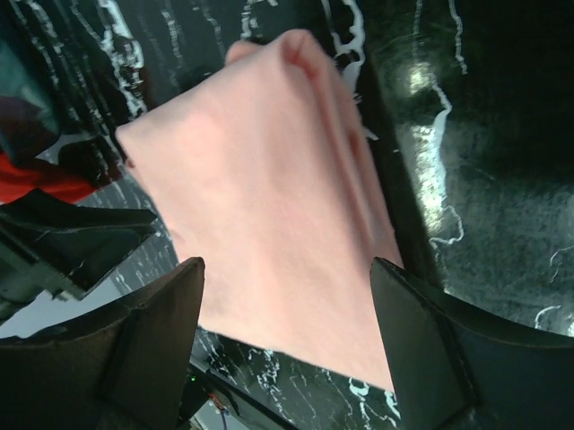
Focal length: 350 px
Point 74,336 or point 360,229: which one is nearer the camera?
Point 74,336
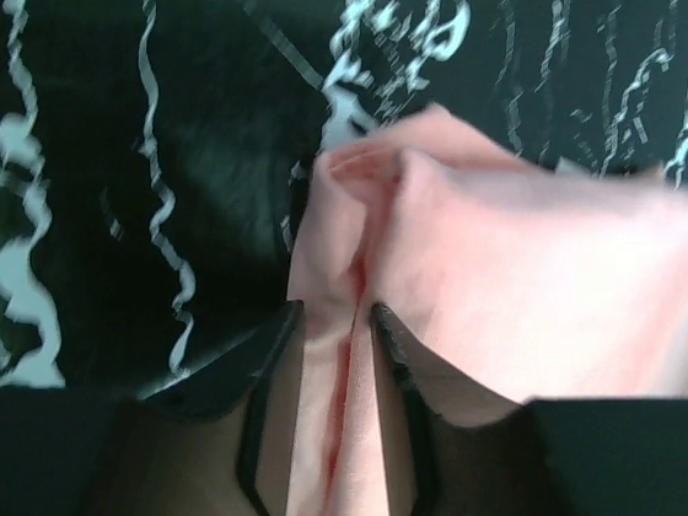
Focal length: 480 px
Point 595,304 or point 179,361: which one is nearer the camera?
Point 179,361
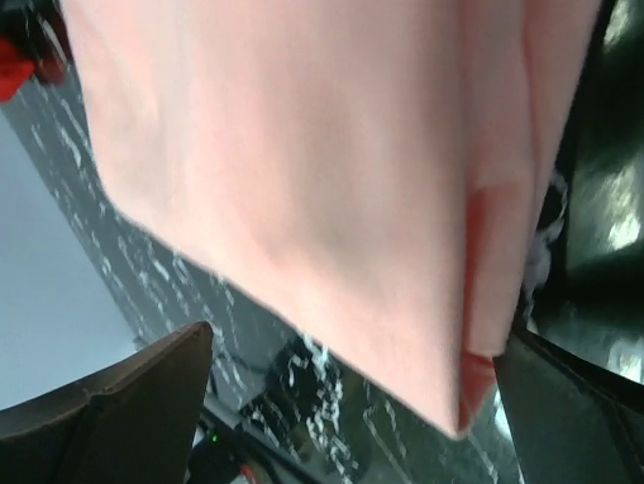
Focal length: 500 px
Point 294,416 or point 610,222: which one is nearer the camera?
Point 610,222
